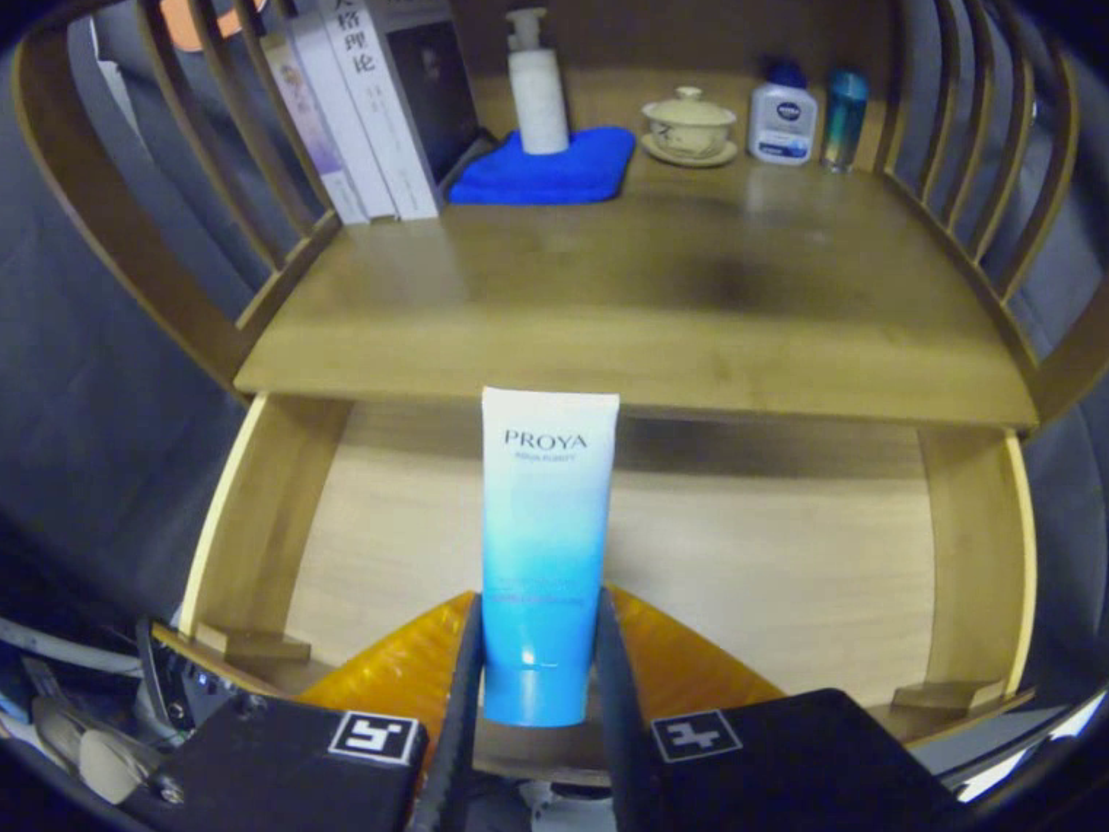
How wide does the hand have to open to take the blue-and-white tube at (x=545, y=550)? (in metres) 0.033 metres
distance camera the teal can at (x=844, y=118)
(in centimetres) 28.7 centimetres
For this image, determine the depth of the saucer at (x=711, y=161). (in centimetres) 33.9 centimetres
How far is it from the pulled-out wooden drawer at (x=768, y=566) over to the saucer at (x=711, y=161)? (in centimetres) 37.8 centimetres
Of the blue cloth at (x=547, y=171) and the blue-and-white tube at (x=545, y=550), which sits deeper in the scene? The blue cloth
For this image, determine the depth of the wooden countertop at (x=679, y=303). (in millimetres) 254 millimetres
